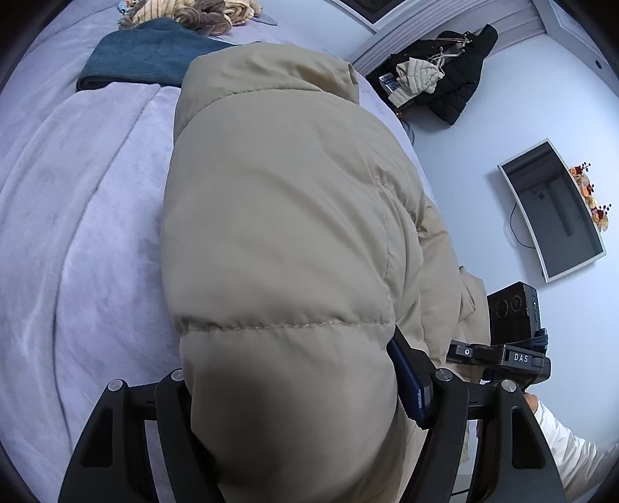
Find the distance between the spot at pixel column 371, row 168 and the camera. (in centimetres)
9.8

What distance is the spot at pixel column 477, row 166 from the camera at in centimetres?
122.3

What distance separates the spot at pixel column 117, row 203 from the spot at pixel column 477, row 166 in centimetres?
179.5

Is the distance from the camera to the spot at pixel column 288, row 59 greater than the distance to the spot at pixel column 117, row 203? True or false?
False.

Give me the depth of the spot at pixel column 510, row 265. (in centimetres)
101.1

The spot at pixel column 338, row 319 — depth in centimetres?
7.1

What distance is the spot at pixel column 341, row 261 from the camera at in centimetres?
7.7

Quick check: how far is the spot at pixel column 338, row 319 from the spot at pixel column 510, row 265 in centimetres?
147.5

